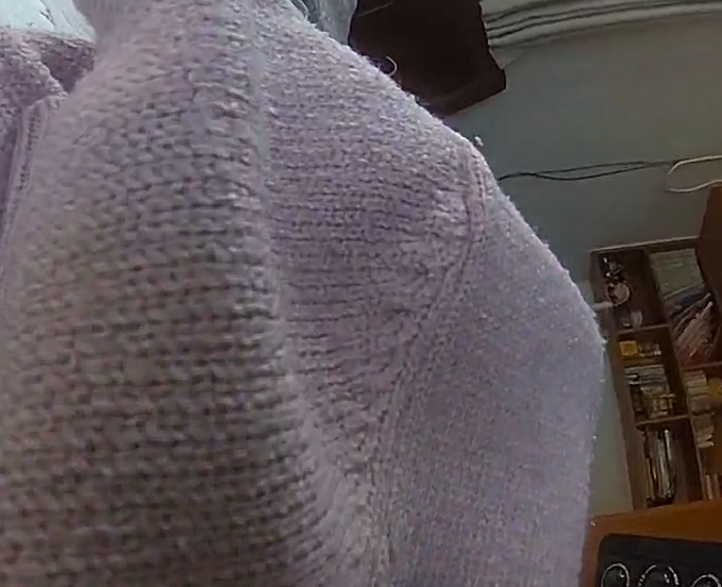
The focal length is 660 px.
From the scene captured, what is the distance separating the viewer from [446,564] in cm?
12.2

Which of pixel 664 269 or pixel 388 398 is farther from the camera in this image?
pixel 664 269

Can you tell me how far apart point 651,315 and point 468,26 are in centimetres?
159.9

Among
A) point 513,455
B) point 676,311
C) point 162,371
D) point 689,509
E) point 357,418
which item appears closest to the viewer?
point 162,371

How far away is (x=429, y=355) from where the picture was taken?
5.17 inches

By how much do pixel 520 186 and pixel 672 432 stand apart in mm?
1156

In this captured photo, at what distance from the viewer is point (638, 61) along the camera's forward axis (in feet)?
6.521

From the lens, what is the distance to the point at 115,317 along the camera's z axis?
0.252 feet

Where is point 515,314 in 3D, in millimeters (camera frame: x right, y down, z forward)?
(36, 4, 149)

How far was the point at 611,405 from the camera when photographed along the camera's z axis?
2.695m

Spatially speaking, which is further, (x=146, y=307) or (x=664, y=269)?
(x=664, y=269)

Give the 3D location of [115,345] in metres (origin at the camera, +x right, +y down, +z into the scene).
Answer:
(-0.030, 0.006, 0.076)

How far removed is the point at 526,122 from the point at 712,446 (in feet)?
4.825

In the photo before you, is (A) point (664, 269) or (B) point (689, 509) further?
(A) point (664, 269)

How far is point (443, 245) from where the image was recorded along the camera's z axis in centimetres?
13.8

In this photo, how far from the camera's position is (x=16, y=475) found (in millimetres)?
66

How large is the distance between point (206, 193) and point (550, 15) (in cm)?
191.9

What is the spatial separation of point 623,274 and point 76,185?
3.056 meters

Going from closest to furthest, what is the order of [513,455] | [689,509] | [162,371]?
[162,371], [513,455], [689,509]

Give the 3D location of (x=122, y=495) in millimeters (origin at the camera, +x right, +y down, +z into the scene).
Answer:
(-27, 23, 70)

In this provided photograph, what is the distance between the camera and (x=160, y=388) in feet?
0.248

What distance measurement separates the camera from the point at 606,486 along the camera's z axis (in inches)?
100.52

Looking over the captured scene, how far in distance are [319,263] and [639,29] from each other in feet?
7.146
